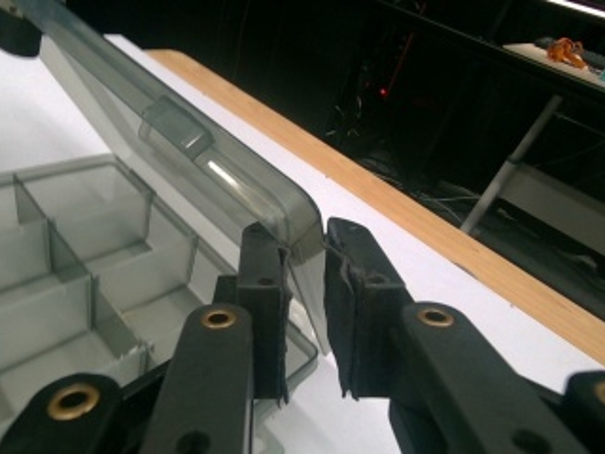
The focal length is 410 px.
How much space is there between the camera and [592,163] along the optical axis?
1.452 m

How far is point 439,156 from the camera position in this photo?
1778mm

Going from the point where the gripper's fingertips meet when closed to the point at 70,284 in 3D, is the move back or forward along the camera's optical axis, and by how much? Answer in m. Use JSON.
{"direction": "forward", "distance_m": 0.069}

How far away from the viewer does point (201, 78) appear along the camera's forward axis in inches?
23.21

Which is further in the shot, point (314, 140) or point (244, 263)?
point (314, 140)

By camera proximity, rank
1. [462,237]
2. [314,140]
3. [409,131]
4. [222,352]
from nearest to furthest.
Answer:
1. [222,352]
2. [462,237]
3. [314,140]
4. [409,131]

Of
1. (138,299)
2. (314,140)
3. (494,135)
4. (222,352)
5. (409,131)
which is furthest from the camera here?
(409,131)

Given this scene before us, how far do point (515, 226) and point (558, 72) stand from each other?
3.869ft

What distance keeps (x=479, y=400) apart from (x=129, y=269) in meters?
0.189

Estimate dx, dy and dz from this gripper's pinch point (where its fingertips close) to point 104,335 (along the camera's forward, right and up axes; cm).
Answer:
(9.2, -10.2, -5.0)

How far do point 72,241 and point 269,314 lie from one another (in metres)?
0.200

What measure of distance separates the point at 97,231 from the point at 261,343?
20.1cm

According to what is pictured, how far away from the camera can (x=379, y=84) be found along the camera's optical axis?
191.8 centimetres

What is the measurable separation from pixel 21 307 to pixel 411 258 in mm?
284

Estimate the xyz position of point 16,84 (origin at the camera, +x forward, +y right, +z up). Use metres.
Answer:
(0.386, -0.287, 0.143)

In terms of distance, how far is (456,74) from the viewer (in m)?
1.588

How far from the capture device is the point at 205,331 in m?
0.064

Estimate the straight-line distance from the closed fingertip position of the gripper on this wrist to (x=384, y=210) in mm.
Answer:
343

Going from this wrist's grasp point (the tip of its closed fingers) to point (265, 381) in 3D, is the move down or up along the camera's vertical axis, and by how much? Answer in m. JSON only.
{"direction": "down", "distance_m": 0.022}

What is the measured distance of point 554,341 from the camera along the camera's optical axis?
1.070 ft

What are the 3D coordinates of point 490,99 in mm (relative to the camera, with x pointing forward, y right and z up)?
(1604, 703, 481)

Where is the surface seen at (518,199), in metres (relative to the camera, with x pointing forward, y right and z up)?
(1.570, 0.787, 0.101)

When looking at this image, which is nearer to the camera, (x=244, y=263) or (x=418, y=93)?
(x=244, y=263)

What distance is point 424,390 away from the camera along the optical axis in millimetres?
59

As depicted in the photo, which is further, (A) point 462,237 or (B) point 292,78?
(B) point 292,78

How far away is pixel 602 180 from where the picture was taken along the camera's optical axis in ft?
4.769

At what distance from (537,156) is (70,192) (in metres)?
1.624
